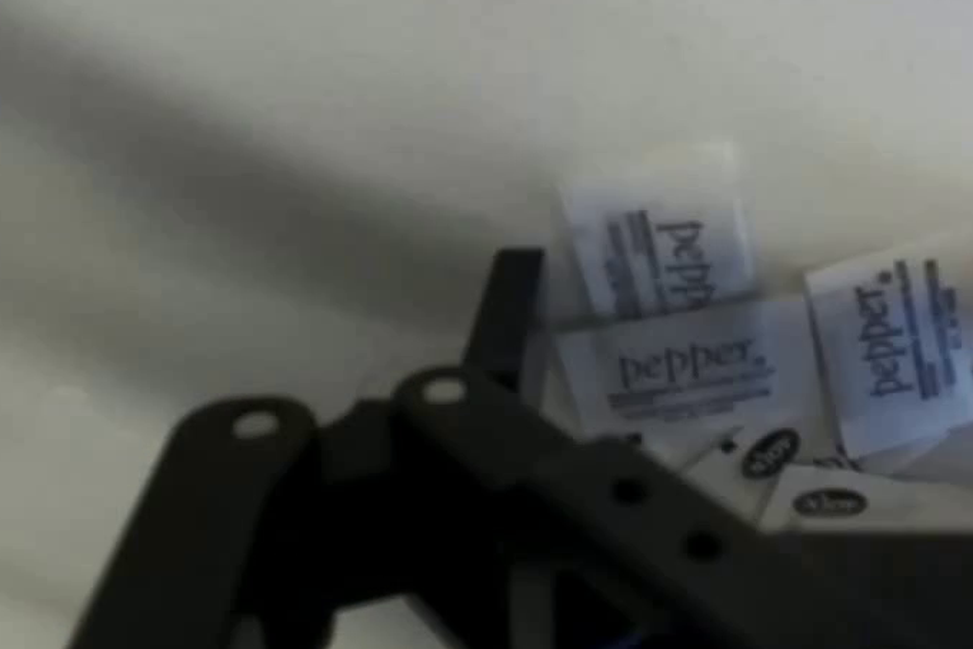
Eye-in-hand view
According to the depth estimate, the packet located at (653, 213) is fifteen centimetres from the camera.
